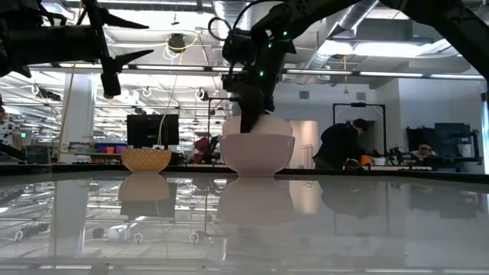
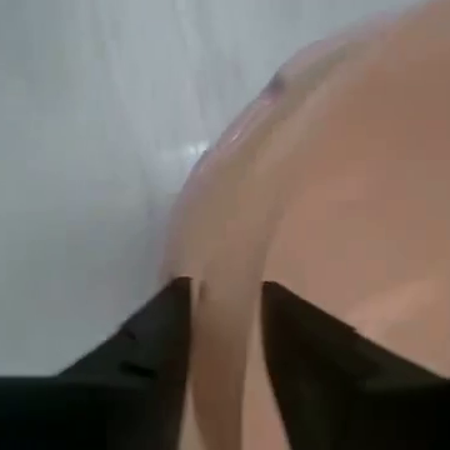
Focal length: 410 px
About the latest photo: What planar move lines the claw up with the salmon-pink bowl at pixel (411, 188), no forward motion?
right: 6.6 centimeters; up: 1.9 centimeters
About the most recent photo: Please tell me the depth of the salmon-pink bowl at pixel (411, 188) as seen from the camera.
14.0 centimeters
